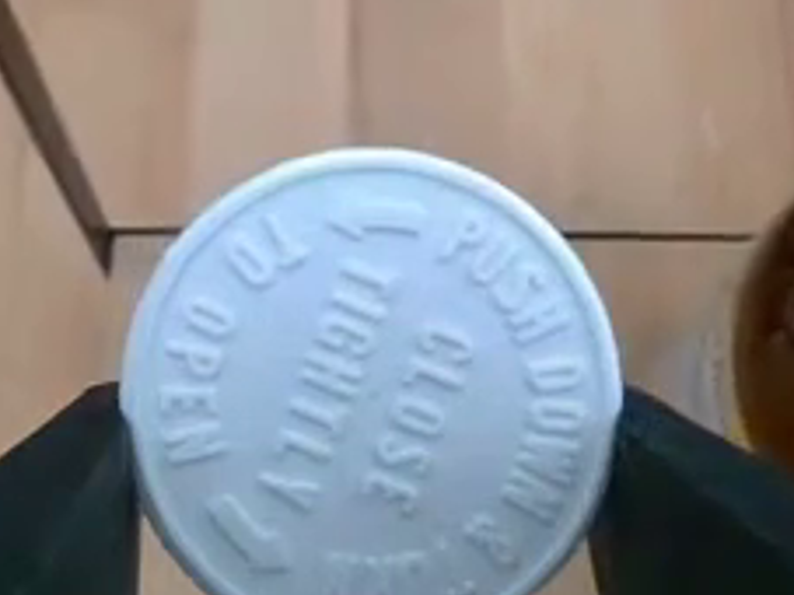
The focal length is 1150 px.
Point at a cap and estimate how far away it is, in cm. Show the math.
Position in the image: (372, 348)
Edges: (124, 400), (617, 400)
Apparent span = 617 - 124 = 493 px
Real span ≈ 4.3 cm
Depth = focal length · real span / apparent span = 1150 · 4.3 / 493 = 10.0 cm
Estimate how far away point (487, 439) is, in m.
0.098
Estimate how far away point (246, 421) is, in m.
0.098
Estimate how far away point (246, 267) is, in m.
0.101
